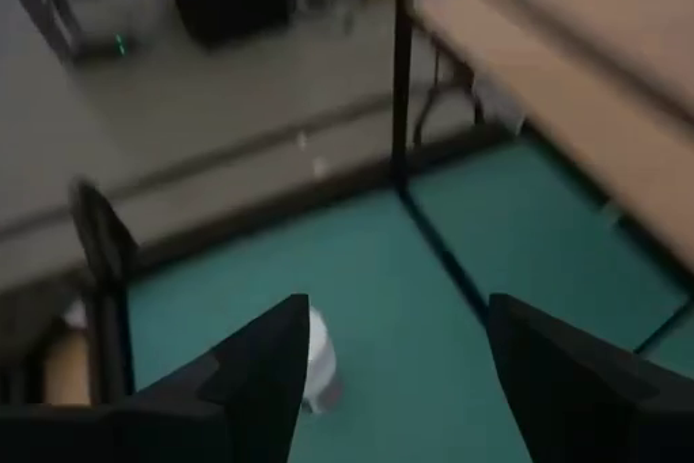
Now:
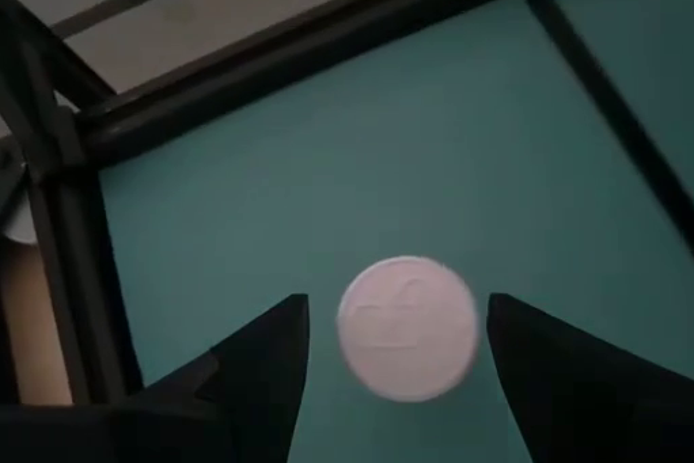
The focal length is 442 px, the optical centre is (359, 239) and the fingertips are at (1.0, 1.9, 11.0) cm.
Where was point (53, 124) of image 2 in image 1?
[110, 257]
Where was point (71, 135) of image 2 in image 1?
[118, 263]
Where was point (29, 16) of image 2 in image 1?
[101, 197]
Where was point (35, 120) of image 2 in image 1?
[99, 253]
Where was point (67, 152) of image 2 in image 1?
[115, 272]
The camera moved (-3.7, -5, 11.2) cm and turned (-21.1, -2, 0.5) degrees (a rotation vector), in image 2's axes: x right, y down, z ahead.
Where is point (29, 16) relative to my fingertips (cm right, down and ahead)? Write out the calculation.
Match in image 1: (101, 197)
Lens distortion: small
With the camera's turn undone = (101, 197) rotated by (21.1, 2, -0.5) degrees = (93, 24)
Disparity in x = 93 - 29 = 64 px
Pixels from centre = 93 - 359 = -266 px
Depth = (focal length · move right - pixels from centre · move ahead) / disparity = (442 · (-3.7) - (-266) · 11.2) / 64 = (-1635.4 - (-2979.2)) / 64 = 1343.8 / 64 = 21.0 cm
Right of the camera ≈ -16.0 cm
Down from the camera ≈ -10.8 cm
Offset = (right, down, depth) - fingertips = (-16.0, -10.8, 21.0) - (1.0, 1.9, 11.0) = (-17.0, -12.7, 10.0) cm
Between the fingers? no
